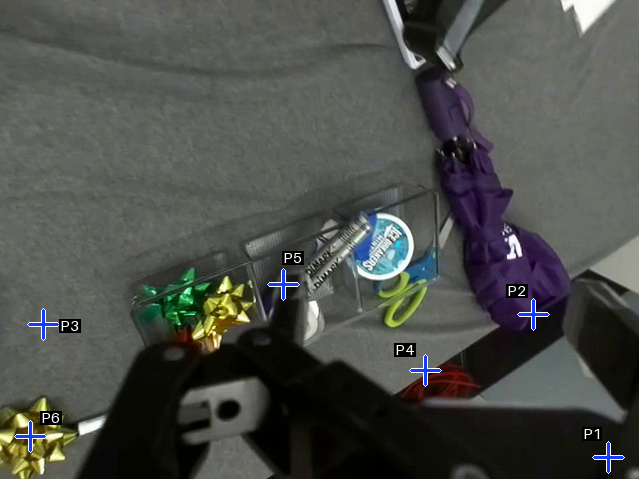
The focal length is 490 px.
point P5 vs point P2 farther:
point P2
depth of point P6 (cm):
46.7
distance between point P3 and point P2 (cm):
73.5
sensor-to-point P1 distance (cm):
7.5
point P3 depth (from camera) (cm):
45.8
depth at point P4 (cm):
75.6
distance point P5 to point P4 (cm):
66.3
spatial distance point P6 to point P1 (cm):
52.1
